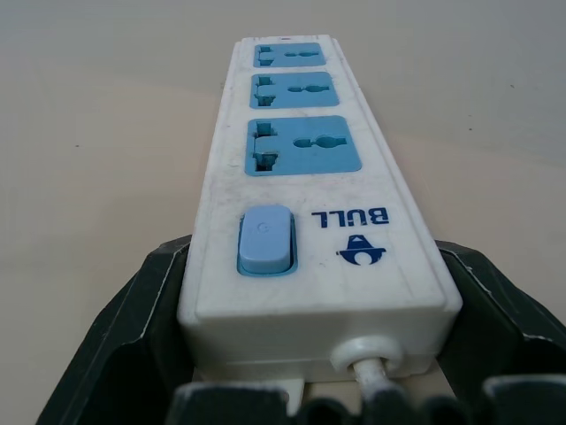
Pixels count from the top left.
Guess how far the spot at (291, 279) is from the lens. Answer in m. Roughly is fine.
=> It's roughly 0.07 meters from the lens.
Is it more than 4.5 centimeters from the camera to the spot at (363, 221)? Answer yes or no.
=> Yes.
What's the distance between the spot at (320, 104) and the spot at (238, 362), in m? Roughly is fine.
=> Estimated: 0.09 meters.
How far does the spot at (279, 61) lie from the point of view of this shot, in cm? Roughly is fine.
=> I'd say 15 centimeters.
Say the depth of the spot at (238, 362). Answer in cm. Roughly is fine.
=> It's roughly 7 centimeters from the lens.
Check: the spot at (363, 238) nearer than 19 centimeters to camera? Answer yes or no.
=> Yes.
